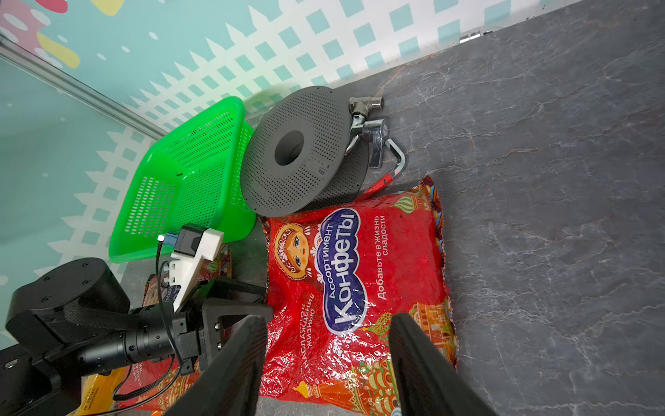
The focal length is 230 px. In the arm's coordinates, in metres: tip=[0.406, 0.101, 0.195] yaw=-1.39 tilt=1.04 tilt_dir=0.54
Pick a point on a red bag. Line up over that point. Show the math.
Red bag: pixel (356, 259)
Going straight down, the gripper lands at: (419, 333)
Offset right in the picture ≈ -0.041 m
Offset up in the picture ≈ 0.063 m
Picture right, in the arm's axes = (cos(yaw), sin(yaw)) = (cos(-1.39), sin(-1.39)) = (0.180, -0.984)
Picture up, in the arm's axes = (-sin(yaw), cos(yaw)) = (0.984, 0.180)
Move = offset right · picture right + offset up · picture up = -0.041 · (0.180, -0.984) + 0.063 · (0.984, 0.180) = (0.055, 0.052) m
Target = tip + move = (0.406, 0.101) + (0.055, 0.052) = (0.461, 0.153) m
Distance to move = √(0.055² + 0.052²) = 0.076 m
Lined up before moving (within 0.02 m)? 0.076 ≥ 0.02, so no
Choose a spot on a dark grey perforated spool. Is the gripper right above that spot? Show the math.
Dark grey perforated spool: pixel (301, 169)
Going straight down, the gripper lands at: (419, 333)
Offset right in the picture ≈ -0.110 m
Offset up in the picture ≈ 0.182 m
Picture right, in the arm's axes = (cos(yaw), sin(yaw)) = (cos(-1.39), sin(-1.39)) = (0.180, -0.984)
Picture up, in the arm's axes = (-sin(yaw), cos(yaw)) = (0.984, 0.180)
Move = offset right · picture right + offset up · picture up = -0.110 · (0.180, -0.984) + 0.182 · (0.984, 0.180) = (0.159, 0.141) m
Target = tip + move = (0.406, 0.101) + (0.159, 0.141) = (0.565, 0.242) m
Distance to move = √(0.159² + 0.141²) = 0.213 m
Lined up (within 0.02 m)? 0.213 ≥ 0.02, so no
